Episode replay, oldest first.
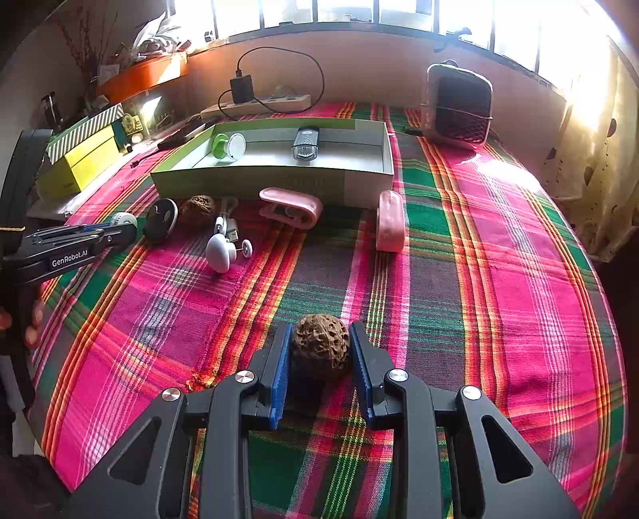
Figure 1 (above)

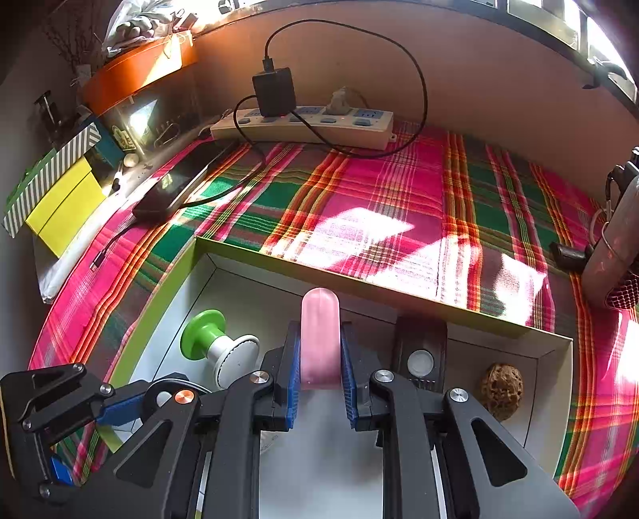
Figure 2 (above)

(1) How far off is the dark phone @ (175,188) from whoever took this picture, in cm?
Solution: The dark phone @ (175,188) lies at roughly 23.1 cm from the camera.
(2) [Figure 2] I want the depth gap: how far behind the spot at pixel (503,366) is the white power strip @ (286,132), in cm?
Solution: Compared with the spot at pixel (503,366), the white power strip @ (286,132) is farther from the lens by 18.2 cm.
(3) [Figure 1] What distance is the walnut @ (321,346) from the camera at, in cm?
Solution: As far as I can tell, the walnut @ (321,346) is 10.0 cm from the camera.
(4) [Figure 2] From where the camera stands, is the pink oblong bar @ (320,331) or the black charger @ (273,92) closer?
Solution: The pink oblong bar @ (320,331) and the black charger @ (273,92) differ in depth, and the closer of them is the pink oblong bar.
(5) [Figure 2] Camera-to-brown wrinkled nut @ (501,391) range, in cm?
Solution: The brown wrinkled nut @ (501,391) has a depth from the camera of 8.1 cm.
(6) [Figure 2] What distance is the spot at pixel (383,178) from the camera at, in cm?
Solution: Measured from the camera, the spot at pixel (383,178) is 21.7 cm away.
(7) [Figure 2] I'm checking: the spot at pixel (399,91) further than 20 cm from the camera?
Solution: Yes
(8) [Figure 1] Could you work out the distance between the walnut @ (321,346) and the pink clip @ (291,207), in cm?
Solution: Taking depth into account, the walnut @ (321,346) and the pink clip @ (291,207) are 10.7 cm apart.
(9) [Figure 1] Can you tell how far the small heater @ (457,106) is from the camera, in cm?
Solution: Relative to the camera, the small heater @ (457,106) sits at a depth of 25.3 cm.
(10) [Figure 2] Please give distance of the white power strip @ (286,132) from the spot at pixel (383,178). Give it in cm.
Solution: Measured point to point, the white power strip @ (286,132) and the spot at pixel (383,178) are 14.2 cm apart.
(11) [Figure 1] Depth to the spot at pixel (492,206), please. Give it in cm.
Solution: The distance from the camera to the spot at pixel (492,206) is 20.6 cm.
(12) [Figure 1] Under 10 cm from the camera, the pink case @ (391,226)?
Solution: No
